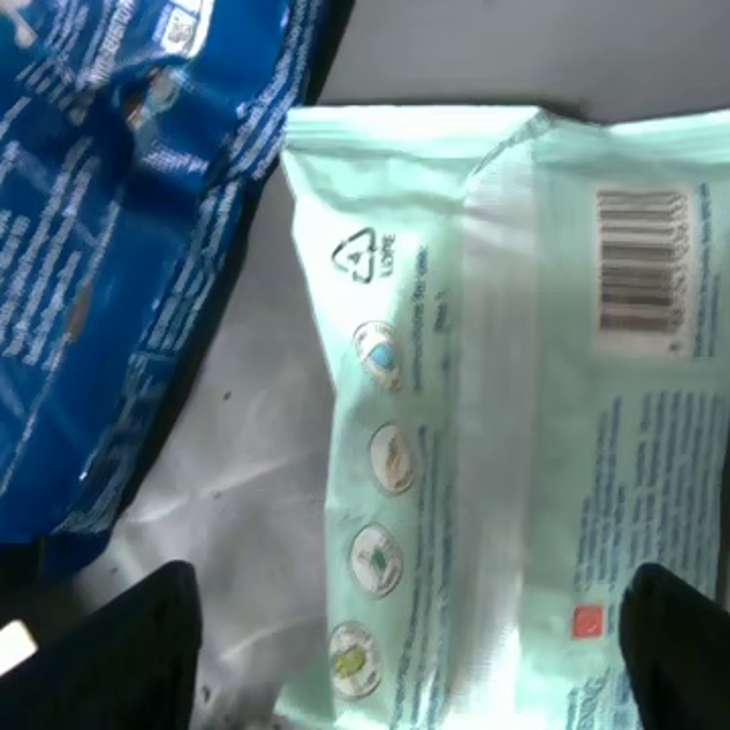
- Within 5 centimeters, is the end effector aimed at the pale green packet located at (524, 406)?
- Yes.
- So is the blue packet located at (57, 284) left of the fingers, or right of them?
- For the blue packet located at (57, 284), it's left.
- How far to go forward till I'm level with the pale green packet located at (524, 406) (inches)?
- 0.8 inches from the fingertips.
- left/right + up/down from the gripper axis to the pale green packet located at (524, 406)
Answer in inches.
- Go 0.8 inches right and 0.8 inches up.
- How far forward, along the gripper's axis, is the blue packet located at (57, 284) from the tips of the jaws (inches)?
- Approximately 1.5 inches.
